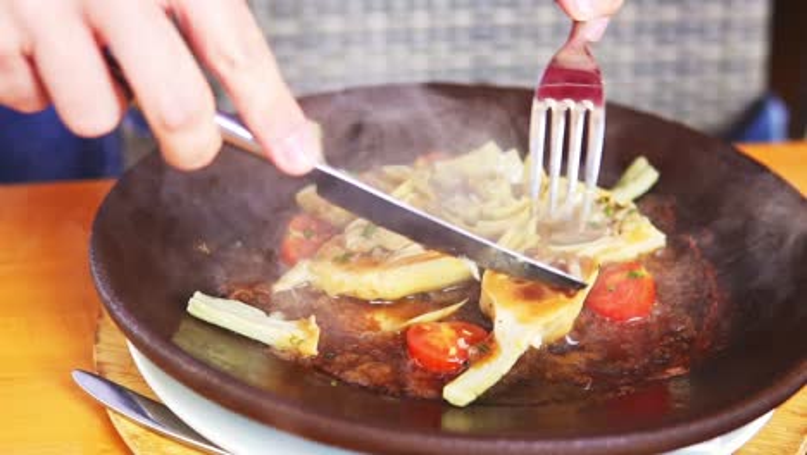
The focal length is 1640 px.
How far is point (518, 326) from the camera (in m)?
0.550
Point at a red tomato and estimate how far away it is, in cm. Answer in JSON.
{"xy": [442, 343], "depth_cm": 54.8}
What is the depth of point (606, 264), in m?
0.602
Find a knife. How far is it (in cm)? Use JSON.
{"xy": [409, 216], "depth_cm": 55.7}
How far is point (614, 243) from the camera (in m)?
0.607
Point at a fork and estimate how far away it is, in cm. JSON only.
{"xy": [581, 109], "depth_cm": 60.3}
